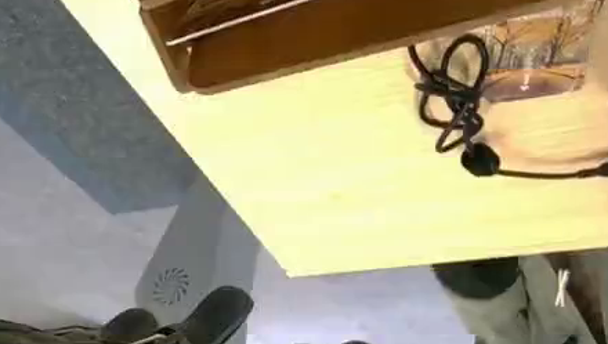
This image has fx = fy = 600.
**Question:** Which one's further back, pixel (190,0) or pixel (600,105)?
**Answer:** Probably pixel (600,105).

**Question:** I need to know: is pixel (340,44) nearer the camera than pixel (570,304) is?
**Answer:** Yes

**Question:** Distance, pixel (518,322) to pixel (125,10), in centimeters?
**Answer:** About 53.8 cm, straight-line.

